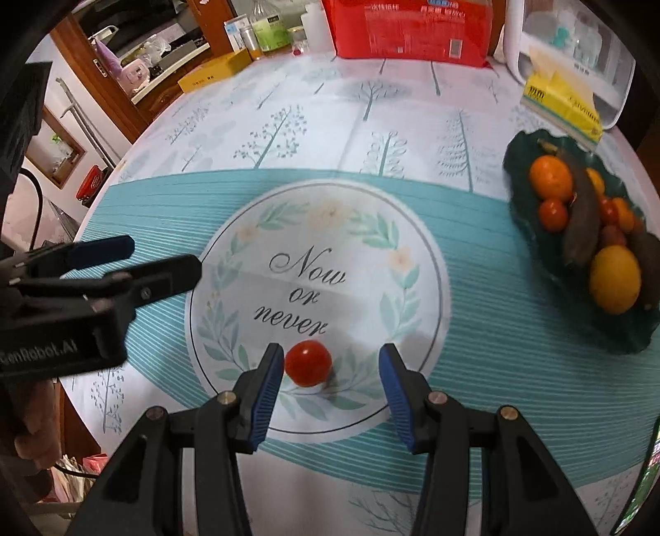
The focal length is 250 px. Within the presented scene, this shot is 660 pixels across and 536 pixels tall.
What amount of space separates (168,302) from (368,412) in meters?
0.186

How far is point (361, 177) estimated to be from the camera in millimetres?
199

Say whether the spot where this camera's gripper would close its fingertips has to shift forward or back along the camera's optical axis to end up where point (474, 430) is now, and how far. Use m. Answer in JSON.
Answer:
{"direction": "back", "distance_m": 0.067}

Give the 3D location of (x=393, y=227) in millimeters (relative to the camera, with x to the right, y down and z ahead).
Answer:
(45, -41, 177)

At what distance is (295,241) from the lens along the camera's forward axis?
7.36 inches

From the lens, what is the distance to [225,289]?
0.184 metres

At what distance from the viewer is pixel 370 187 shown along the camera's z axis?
7.61 inches

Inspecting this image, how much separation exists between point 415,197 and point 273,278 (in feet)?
0.414

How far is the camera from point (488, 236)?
0.160m

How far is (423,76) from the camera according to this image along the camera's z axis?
0.859 feet

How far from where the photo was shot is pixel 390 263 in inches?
6.58

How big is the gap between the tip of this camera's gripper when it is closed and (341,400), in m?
0.037

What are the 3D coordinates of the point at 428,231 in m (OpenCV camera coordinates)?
(0.071, -0.038, 0.170)

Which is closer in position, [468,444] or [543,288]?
[468,444]

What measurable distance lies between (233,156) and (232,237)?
122 millimetres

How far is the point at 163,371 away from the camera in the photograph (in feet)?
0.553

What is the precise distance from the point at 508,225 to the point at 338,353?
0.532 ft

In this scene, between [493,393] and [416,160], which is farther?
[416,160]

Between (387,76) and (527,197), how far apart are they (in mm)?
277

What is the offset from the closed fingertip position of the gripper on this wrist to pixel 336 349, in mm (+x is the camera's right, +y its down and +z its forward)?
(2, 5, 24)

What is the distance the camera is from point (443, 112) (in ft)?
0.723

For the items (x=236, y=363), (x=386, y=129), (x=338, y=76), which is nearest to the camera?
(x=236, y=363)

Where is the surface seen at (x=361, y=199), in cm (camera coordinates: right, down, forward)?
(2.4, -6.6, 19.1)

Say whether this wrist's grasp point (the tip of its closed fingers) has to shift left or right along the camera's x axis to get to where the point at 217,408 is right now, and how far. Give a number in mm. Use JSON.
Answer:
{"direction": "left", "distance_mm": 37}

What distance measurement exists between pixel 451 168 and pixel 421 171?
0.029m

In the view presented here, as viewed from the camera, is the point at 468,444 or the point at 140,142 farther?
the point at 140,142

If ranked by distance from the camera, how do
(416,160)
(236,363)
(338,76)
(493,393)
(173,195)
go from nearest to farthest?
(493,393) → (236,363) → (416,160) → (173,195) → (338,76)
